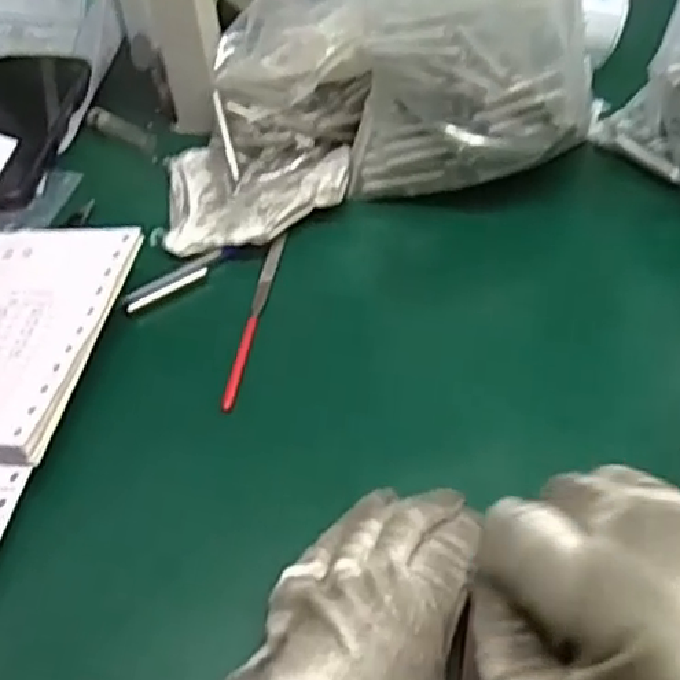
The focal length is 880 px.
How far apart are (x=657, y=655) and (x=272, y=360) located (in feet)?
1.037

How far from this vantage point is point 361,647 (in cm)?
28.2

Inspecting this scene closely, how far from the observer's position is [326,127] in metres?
0.517

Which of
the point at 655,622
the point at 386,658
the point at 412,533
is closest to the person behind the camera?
the point at 655,622

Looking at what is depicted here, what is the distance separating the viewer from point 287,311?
19.79 inches

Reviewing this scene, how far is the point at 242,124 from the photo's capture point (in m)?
0.522

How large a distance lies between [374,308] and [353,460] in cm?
9.1

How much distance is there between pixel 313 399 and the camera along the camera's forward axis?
512 mm

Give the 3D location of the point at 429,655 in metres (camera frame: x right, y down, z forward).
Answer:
(0.028, 0.100, 0.287)

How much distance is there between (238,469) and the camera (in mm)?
483

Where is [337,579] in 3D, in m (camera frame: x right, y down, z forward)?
(-0.001, 0.084, 0.316)

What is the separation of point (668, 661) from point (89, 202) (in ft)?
1.389

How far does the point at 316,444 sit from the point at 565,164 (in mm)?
229

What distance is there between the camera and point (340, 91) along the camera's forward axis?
539 millimetres

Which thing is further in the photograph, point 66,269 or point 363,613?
point 66,269

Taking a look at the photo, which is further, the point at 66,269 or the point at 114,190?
the point at 114,190

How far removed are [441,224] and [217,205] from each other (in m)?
0.137

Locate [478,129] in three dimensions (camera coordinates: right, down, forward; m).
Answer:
(0.073, -0.110, 0.456)

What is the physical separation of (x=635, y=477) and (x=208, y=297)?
0.279 m

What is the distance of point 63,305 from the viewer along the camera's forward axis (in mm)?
437

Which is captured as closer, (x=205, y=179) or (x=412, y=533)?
(x=412, y=533)

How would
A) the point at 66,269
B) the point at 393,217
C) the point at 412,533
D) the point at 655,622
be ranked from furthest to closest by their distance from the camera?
the point at 393,217, the point at 66,269, the point at 412,533, the point at 655,622

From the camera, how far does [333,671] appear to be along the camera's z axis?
0.913ft
